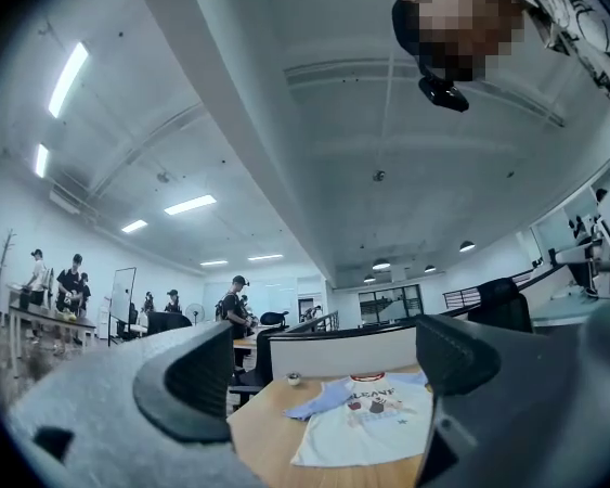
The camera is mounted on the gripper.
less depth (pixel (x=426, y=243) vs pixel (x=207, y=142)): pixel (x=207, y=142)
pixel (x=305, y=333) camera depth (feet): 3.5
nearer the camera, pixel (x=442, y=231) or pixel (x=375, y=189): pixel (x=375, y=189)
